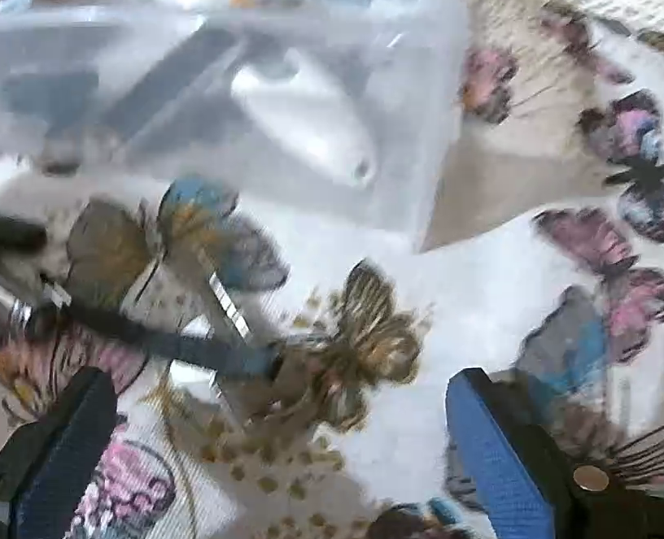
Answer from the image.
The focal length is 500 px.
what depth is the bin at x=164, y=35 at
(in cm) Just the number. 10.8
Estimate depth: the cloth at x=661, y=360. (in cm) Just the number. 12.9
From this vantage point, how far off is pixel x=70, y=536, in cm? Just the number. 10.6
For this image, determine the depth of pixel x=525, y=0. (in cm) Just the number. 23.3
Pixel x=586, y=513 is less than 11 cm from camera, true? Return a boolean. true
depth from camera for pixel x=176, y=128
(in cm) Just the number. 14.0
